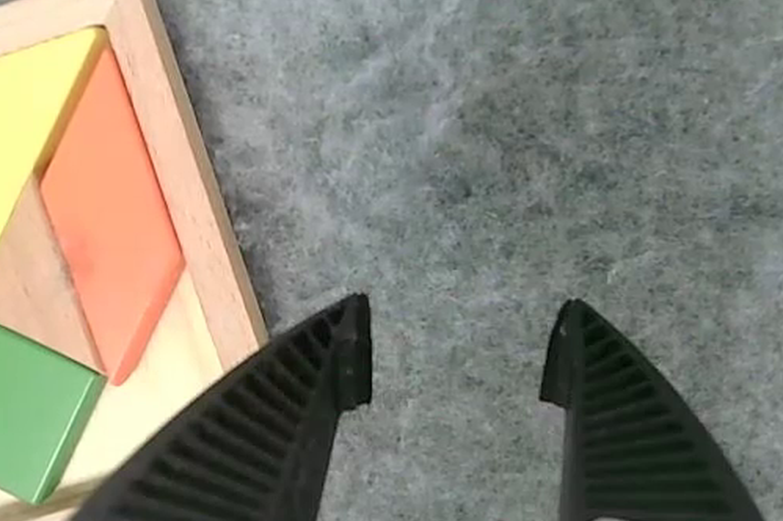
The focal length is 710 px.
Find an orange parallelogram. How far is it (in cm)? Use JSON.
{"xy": [112, 233], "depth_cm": 16.7}
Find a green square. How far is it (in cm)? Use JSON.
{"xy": [2, 402], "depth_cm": 17.3}
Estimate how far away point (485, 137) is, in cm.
16.8
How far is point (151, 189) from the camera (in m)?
0.166
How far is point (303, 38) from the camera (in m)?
0.168
